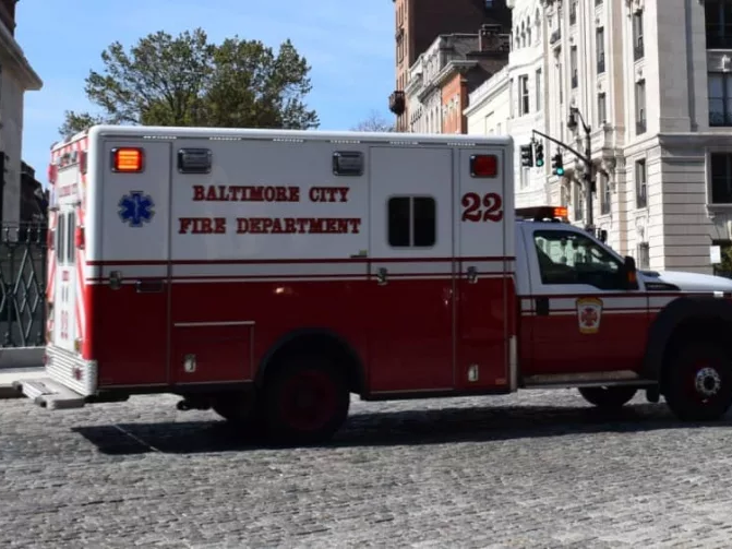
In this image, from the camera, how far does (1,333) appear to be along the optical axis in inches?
733

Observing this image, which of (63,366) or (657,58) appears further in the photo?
(657,58)

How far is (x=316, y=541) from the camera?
21.4ft

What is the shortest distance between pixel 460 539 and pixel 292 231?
4356 mm

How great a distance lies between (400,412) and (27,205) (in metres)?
61.2

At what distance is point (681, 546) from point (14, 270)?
48.2ft

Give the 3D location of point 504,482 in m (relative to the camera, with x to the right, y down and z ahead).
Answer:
(1.13, 1.70, 8.42)

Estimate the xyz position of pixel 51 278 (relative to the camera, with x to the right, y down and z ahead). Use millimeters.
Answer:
(-3397, 47, 11147)

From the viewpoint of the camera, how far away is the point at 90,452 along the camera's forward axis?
394 inches

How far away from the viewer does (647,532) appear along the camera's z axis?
673 cm

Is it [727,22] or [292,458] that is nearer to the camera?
[292,458]

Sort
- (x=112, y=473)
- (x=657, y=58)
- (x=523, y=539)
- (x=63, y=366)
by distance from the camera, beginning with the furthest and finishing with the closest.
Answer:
1. (x=657, y=58)
2. (x=63, y=366)
3. (x=112, y=473)
4. (x=523, y=539)

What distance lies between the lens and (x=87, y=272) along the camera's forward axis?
962 cm

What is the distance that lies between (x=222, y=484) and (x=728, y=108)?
41436mm

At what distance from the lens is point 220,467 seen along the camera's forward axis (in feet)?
30.0

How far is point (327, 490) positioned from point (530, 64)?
56.3 m

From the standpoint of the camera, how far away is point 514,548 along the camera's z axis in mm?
6352

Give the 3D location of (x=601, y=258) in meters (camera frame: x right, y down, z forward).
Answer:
(2.61, -0.18, 11.43)

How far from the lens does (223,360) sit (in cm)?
995

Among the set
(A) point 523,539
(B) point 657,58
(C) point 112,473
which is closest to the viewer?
(A) point 523,539

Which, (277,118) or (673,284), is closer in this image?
(673,284)

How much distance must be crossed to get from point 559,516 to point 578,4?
160ft

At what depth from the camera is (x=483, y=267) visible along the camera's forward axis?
35.3 feet
